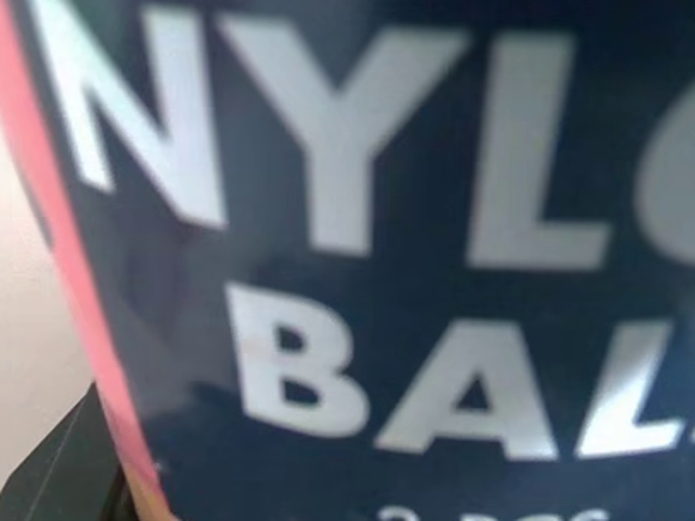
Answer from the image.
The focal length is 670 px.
Give the 3D distance separating the spot at pixel <598, 115> and the spot at pixel <426, 152>.
0.9 centimetres.

Work out whether the spot at pixel <33, 0> or the spot at pixel <106, 494> is the more distant one.
Options: the spot at pixel <106, 494> | the spot at pixel <33, 0>
the spot at pixel <106, 494>

Now find how far the spot at pixel <367, 93> is from the spot at pixel <106, 494>.
Options: 2.4 centimetres | 14.6 centimetres | 4.4 centimetres | 8.0 centimetres
4.4 centimetres

Is the spot at pixel <426, 152> less than 8 centimetres from the camera?
Options: Yes | No
Yes

